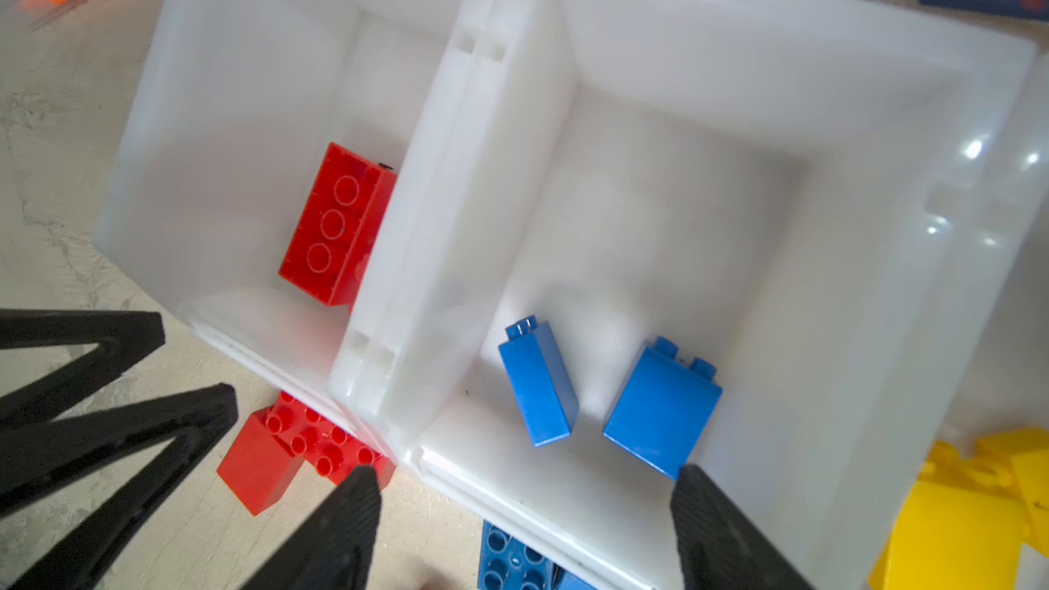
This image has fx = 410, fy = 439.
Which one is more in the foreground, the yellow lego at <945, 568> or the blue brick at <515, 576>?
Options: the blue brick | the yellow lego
the yellow lego
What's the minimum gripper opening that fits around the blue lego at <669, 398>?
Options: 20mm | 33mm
33mm
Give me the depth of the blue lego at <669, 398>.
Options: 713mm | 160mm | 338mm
160mm
